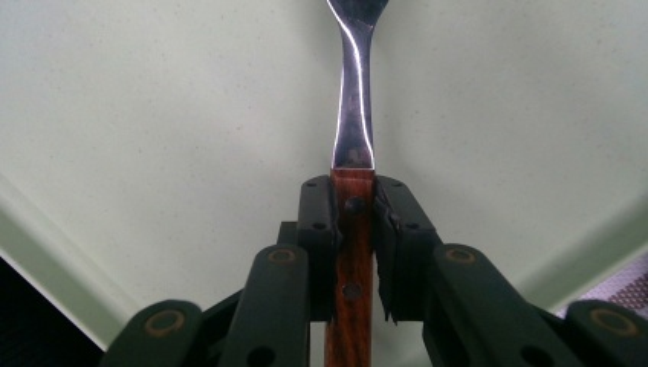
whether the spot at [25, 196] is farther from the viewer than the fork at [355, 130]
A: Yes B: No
A
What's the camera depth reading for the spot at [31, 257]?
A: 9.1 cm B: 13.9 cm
B
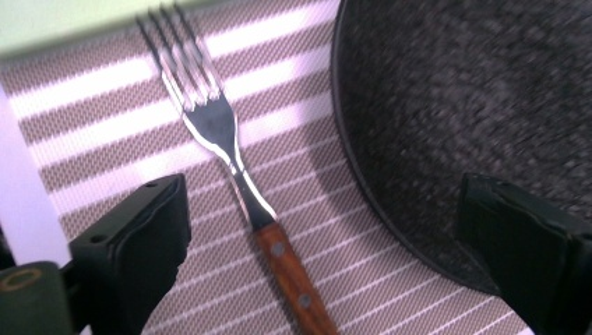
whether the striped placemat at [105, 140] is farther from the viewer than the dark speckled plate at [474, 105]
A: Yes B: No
B
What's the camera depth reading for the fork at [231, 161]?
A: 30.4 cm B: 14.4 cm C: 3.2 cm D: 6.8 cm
B
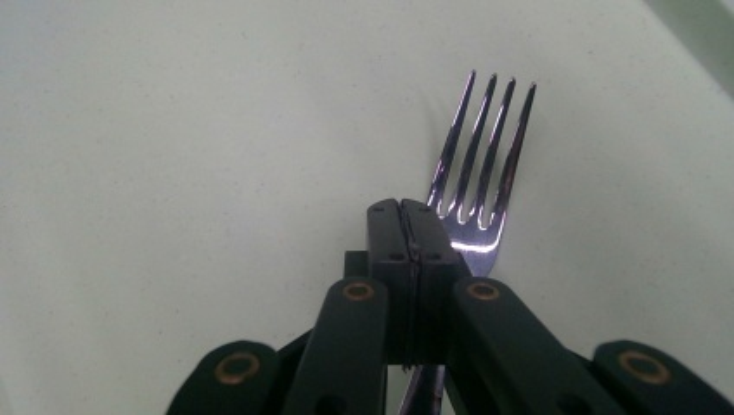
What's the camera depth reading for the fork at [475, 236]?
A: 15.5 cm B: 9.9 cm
B
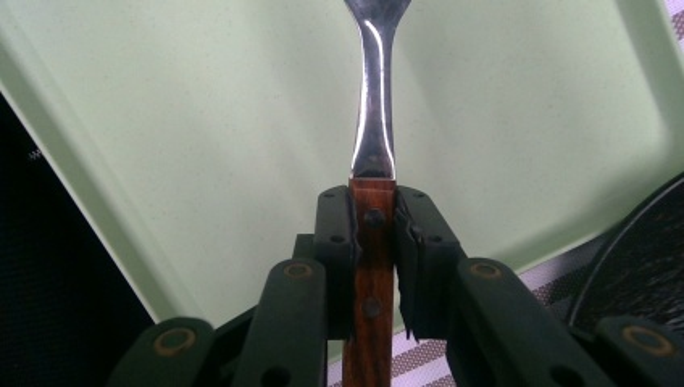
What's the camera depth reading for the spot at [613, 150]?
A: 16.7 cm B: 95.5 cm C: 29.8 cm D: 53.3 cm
A
